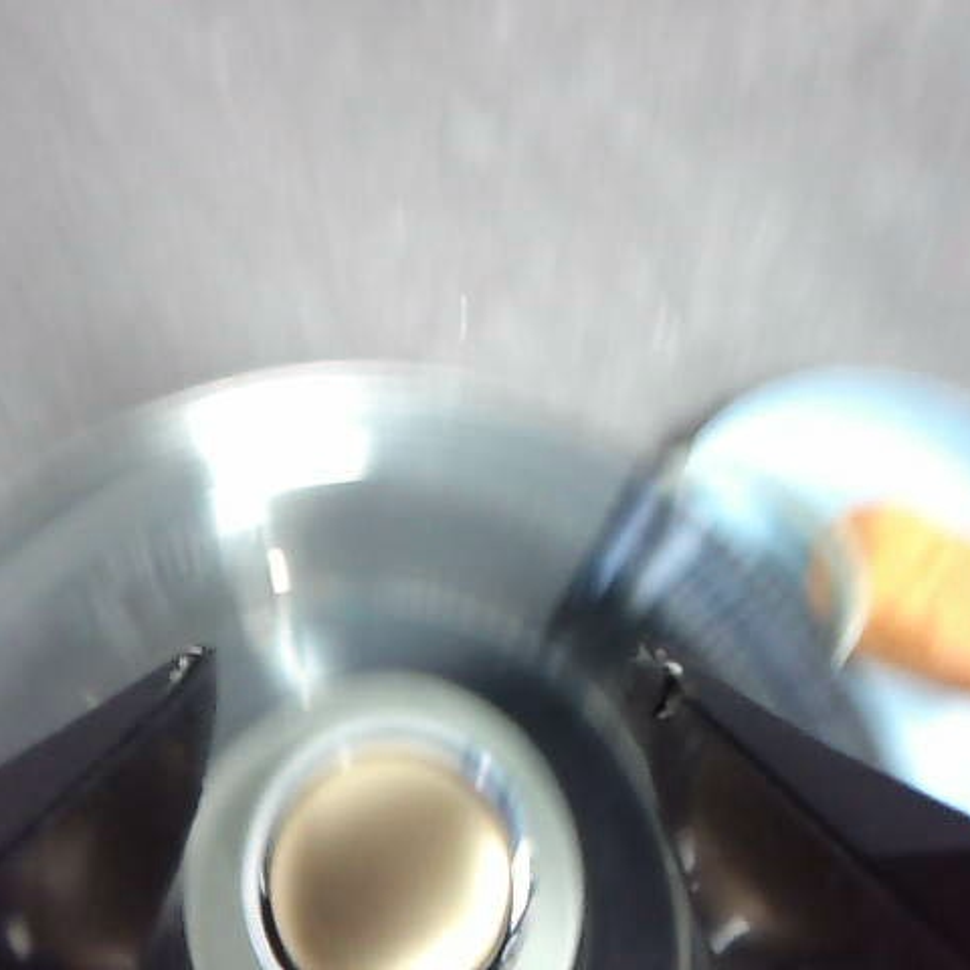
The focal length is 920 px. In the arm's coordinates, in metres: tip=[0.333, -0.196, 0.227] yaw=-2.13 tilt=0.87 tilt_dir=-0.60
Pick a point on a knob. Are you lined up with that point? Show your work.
Knob: at (380, 871)
Spot straight below the gripper: (417, 726)
Gap right in the picture ≈ -0.005 m
Gap up in the picture ≈ -0.023 m
Picture right, in the arm's axes = (cos(yaw), sin(yaw)) = (cos(-2.13), sin(-2.13)) = (-0.531, -0.848)
Picture up, in the arm's axes = (-sin(yaw), cos(yaw)) = (0.848, -0.531)
Move = gap right × picture right + gap up × picture up = -0.005 × (-0.531, -0.848) + (-0.023) × (0.848, -0.531) = (-0.017, 0.016) m
New position = tip + move = (0.333, -0.196) + (-0.017, 0.016) = (0.316, -0.180) m
Length of the move = √((-0.017)² + 0.016²) = 0.023 m
Lined up (within 0.02 m)? 0.023 ≥ 0.02, so no
